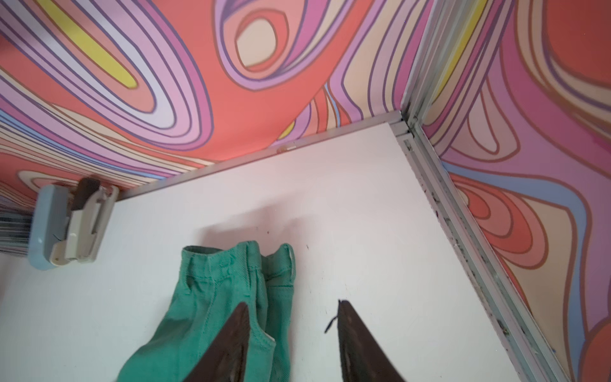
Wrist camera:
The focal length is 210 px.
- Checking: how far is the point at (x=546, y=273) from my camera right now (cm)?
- 24.6 cm
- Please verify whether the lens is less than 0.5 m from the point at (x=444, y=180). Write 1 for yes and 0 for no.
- 1
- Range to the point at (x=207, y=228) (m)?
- 0.399 m
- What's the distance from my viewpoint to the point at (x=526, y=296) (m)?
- 0.281 m
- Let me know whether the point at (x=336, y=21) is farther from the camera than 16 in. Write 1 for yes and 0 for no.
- 0
